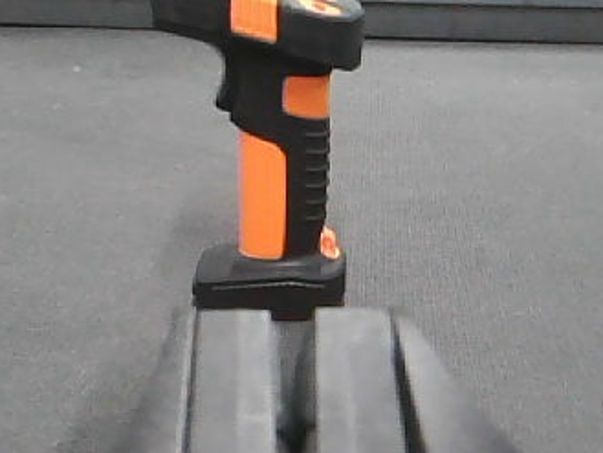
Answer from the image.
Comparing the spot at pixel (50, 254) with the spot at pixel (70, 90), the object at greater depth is the spot at pixel (70, 90).
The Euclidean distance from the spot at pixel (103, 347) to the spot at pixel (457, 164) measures 0.32 m.
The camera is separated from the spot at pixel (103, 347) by 0.44 m.
